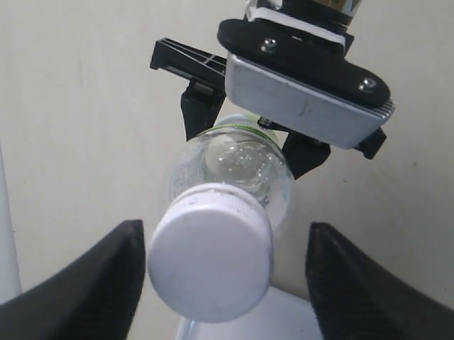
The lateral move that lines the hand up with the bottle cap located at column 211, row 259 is 6 mm to the left.
